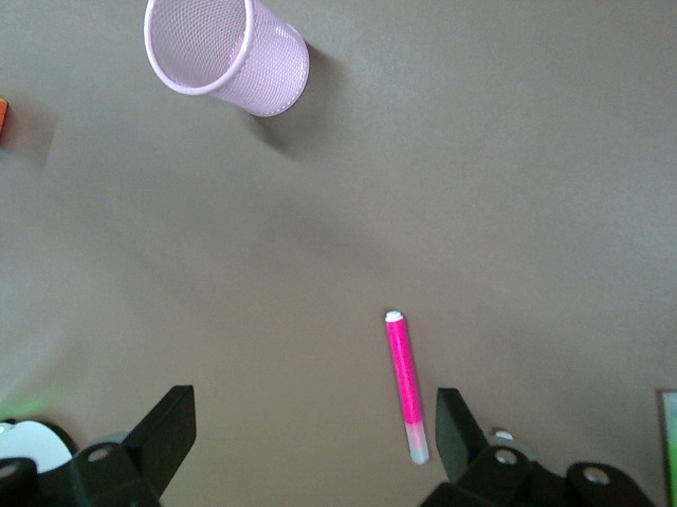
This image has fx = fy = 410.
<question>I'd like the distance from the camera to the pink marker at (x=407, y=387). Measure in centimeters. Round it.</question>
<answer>The pink marker at (x=407, y=387) lies at roughly 34 cm from the camera.</answer>
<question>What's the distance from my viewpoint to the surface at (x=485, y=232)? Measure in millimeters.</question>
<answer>The surface at (x=485, y=232) has a depth from the camera of 319 mm.</answer>
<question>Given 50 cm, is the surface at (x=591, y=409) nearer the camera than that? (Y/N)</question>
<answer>Y</answer>
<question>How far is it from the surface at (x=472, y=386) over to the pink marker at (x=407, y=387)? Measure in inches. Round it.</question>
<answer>Between the surface at (x=472, y=386) and the pink marker at (x=407, y=387), the distance is 2 in.</answer>
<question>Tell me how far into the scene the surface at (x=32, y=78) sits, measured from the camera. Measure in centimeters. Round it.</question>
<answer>From where the picture was taken, the surface at (x=32, y=78) is about 47 cm away.</answer>
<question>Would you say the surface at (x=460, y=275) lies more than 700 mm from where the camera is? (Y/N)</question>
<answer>N</answer>
